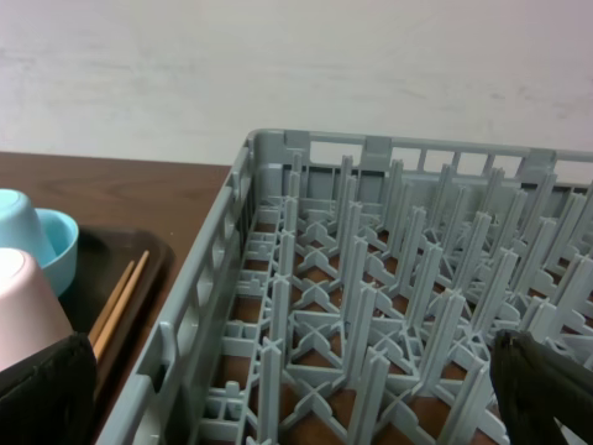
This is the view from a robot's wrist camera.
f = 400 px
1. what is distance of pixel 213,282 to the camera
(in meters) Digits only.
0.261
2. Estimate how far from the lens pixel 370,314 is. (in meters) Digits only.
0.244
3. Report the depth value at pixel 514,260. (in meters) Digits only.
0.296
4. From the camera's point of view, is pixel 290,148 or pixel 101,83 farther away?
pixel 101,83
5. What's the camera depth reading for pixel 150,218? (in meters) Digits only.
0.465
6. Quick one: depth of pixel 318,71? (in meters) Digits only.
0.533
